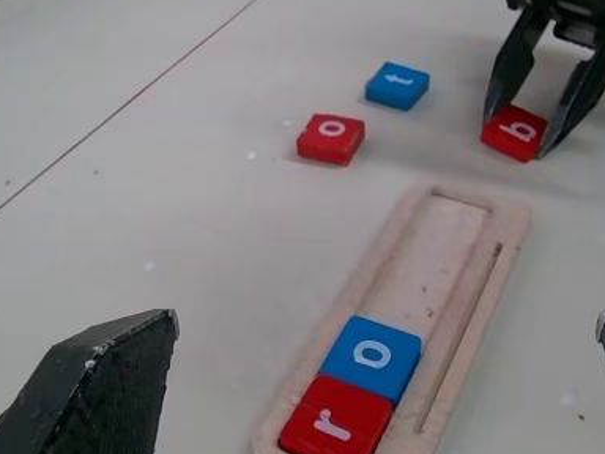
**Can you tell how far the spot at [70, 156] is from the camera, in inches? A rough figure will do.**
About 13 inches.

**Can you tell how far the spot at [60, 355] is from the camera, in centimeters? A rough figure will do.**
About 7 centimeters.

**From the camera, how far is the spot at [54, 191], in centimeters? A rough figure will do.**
About 32 centimeters.

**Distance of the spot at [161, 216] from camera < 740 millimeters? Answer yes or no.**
Yes.

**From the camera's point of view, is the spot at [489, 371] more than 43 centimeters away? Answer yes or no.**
No.

